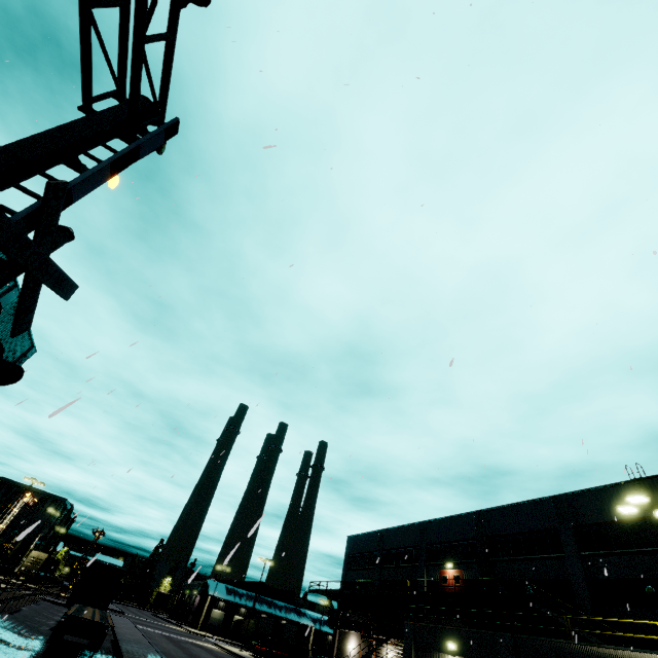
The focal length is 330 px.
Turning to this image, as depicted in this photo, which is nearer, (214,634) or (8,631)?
(8,631)

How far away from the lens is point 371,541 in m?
44.1

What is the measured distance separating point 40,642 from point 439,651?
2274 centimetres

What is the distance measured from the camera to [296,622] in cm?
7462

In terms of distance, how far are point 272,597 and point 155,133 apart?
95602 mm

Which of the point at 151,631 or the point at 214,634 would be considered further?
the point at 214,634

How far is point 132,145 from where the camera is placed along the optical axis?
14.3 ft

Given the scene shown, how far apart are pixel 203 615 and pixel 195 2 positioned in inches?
3406

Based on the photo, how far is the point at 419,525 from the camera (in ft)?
124

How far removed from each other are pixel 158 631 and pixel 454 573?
121ft

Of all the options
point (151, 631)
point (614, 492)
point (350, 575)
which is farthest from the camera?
point (350, 575)

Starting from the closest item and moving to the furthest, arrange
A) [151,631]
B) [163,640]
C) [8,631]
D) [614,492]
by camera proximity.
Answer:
[8,631]
[614,492]
[163,640]
[151,631]

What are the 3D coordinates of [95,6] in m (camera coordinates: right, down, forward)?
(-3.43, -4.72, 4.82)

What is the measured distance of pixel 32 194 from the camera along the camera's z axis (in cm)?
485

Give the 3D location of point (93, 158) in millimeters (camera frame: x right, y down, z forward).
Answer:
(-4169, -3006, 5812)

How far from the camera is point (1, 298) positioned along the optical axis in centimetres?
2083

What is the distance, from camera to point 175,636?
1577 inches

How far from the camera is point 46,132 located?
15.7ft

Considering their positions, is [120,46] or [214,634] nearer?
[120,46]

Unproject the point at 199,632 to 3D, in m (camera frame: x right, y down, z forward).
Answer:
(-22.69, 53.42, 57.84)

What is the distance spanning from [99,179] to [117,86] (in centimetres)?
356

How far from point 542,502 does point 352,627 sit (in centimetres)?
2688

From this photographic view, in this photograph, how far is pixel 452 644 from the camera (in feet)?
66.2
